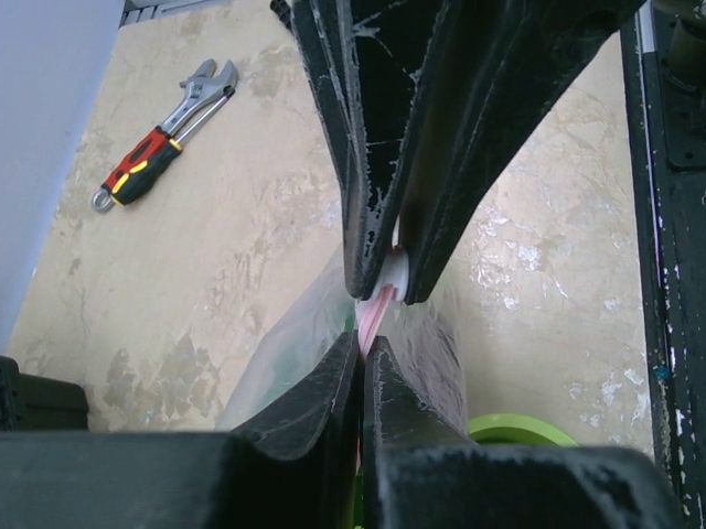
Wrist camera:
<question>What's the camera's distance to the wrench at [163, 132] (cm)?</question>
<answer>around 62.3 centimeters</answer>
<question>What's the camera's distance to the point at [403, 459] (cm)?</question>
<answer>around 3.5 centimeters</answer>
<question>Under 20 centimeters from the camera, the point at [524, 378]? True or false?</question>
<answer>false</answer>
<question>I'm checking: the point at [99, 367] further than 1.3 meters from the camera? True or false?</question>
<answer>false</answer>
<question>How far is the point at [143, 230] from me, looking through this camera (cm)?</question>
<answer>around 59.4 centimeters</answer>
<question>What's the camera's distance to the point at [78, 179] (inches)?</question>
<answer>around 26.6 inches</answer>
